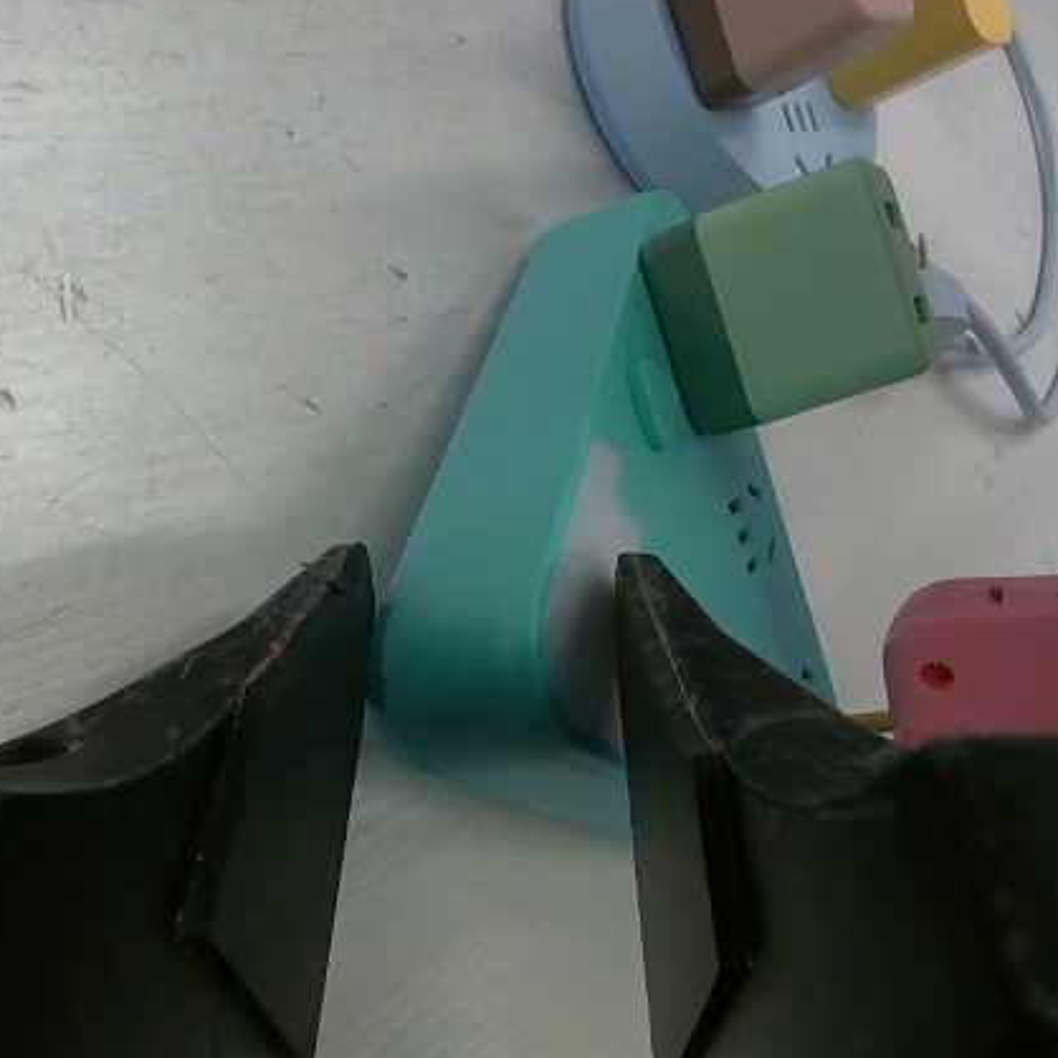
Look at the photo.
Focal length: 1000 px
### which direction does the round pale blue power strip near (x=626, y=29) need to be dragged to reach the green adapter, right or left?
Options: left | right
right

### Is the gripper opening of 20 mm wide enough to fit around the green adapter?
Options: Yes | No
No

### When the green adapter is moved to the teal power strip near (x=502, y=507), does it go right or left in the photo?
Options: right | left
left

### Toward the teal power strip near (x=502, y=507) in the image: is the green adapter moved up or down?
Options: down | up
down

